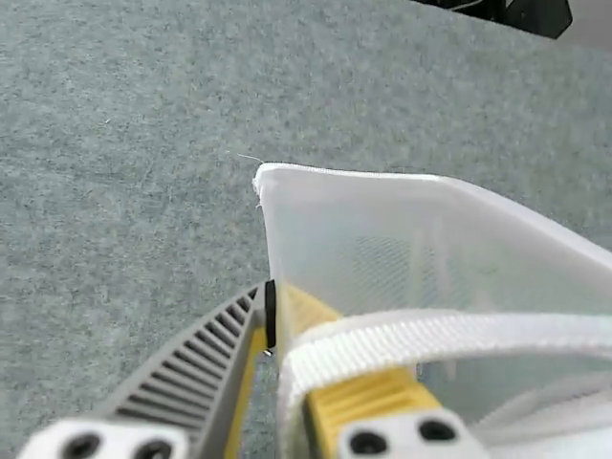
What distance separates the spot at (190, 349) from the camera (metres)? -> 0.097 m
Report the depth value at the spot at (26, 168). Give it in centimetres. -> 31.9 cm
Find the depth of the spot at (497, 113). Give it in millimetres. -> 447 mm
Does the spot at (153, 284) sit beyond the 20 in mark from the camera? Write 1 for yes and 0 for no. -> 0
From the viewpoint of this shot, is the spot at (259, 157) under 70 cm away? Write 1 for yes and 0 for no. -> 1
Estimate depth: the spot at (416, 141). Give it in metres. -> 0.410 m
